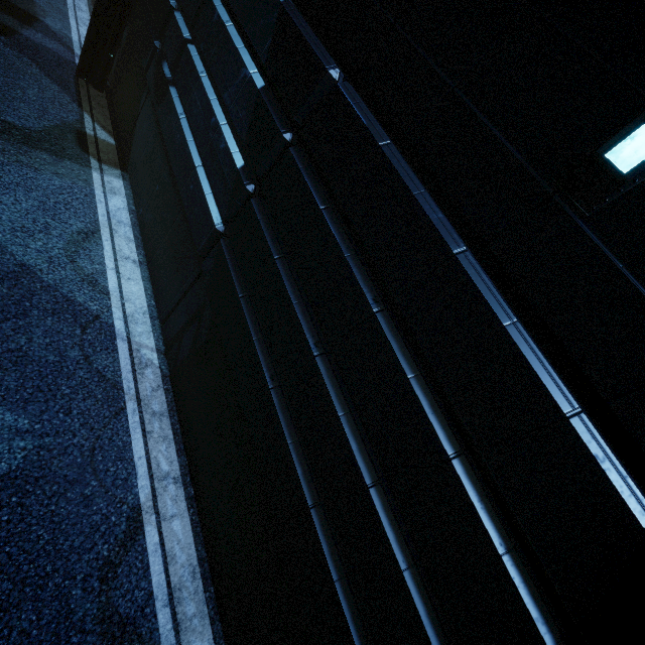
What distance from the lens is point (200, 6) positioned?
6.32 m

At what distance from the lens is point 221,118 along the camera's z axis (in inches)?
222

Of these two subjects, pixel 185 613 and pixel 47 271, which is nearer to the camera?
pixel 185 613

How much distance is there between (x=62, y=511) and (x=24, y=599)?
3.09 feet

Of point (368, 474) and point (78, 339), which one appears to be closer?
point (368, 474)

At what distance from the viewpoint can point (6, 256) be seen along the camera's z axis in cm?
584

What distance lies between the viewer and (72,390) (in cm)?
541

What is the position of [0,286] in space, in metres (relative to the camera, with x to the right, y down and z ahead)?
(-5.51, -0.61, 5.52)

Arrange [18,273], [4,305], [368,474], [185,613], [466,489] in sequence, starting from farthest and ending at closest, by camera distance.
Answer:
[18,273], [4,305], [185,613], [368,474], [466,489]

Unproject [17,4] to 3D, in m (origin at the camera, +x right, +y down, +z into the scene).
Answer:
(-9.33, -9.73, 9.87)

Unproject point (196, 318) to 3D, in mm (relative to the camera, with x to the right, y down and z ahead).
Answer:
(-2404, -67, 6129)

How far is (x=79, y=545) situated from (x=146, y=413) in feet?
6.82

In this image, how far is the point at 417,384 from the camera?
3.03 metres

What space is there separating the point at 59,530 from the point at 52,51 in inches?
517

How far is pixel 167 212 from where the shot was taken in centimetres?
722

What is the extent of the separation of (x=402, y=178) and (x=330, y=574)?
425 centimetres

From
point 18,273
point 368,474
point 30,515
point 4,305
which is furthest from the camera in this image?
point 18,273

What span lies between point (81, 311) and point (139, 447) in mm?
2859

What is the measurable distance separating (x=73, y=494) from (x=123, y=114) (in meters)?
10.3

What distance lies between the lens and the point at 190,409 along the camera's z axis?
605 centimetres

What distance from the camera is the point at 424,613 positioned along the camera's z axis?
9.38ft

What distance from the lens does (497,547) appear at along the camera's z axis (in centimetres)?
250

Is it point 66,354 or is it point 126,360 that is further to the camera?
point 126,360
